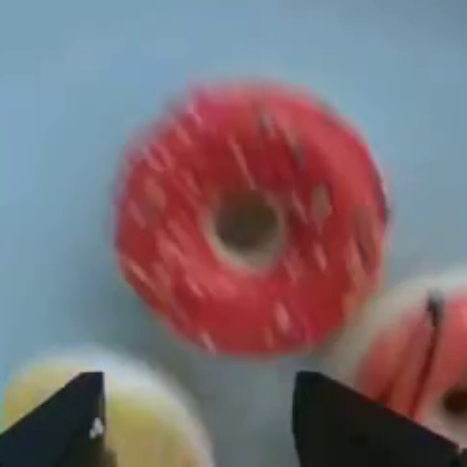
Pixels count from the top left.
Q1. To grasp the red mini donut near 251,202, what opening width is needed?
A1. It measures about 4.6 centimeters.

